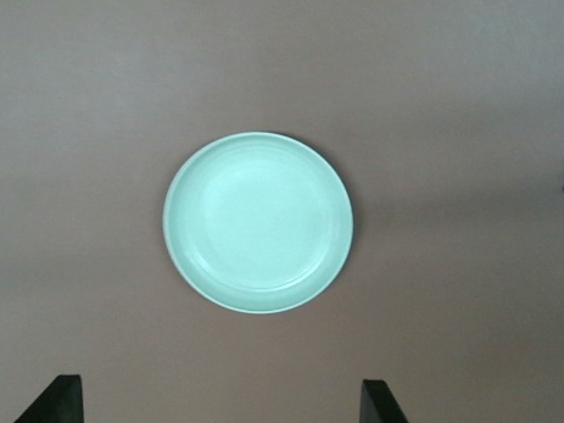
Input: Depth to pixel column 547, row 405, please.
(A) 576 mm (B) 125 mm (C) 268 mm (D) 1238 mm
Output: A
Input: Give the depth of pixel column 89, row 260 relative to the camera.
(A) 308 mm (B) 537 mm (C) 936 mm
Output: B
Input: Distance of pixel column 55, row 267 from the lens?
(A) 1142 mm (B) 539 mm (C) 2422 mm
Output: B
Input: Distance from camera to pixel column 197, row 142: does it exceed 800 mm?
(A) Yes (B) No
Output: B
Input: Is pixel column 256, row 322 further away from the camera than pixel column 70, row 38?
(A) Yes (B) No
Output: A
